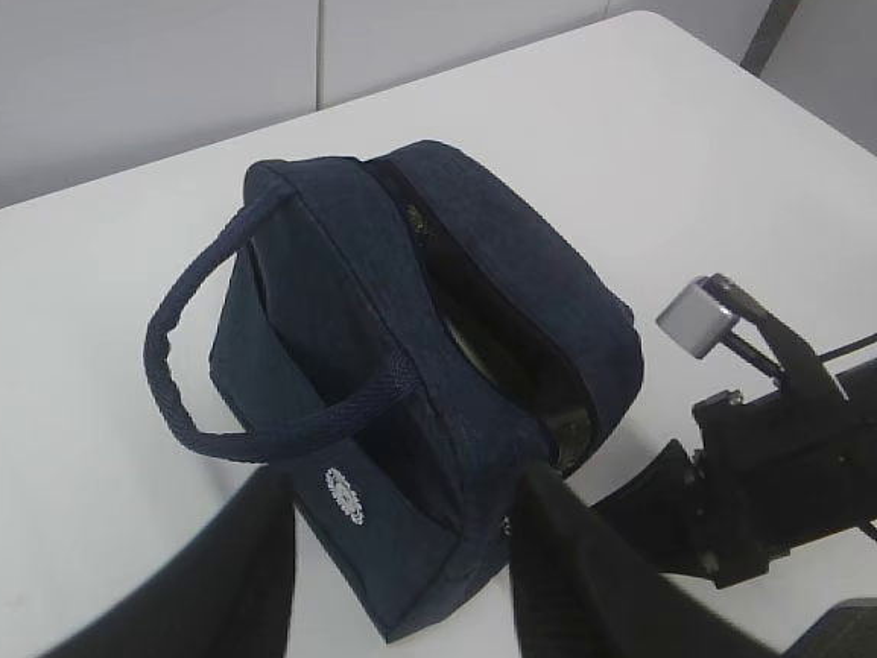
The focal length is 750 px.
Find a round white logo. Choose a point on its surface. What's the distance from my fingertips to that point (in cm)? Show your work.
Where the fingertips would meet: at (408, 541), depth ≈ 12.0 cm
Round white logo: at (345, 497), depth ≈ 36.0 cm
Forward = object depth - fingertip depth = 36.0 - 12.0 = 24.0 cm
Right of the fingertips ≈ -2.5 cm
Down from the fingertips ≈ 5.0 cm
Distance = √(forward² + right² + down²) = √(24.0² + (-2.5)² + 5.0²) = 24.6 cm
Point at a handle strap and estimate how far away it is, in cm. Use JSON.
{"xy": [338, 421], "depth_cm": 30.2}
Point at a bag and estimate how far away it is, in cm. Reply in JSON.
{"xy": [418, 345], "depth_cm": 29.9}
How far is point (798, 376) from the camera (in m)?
0.333
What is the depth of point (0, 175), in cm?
57.6
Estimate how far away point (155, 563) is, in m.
0.421
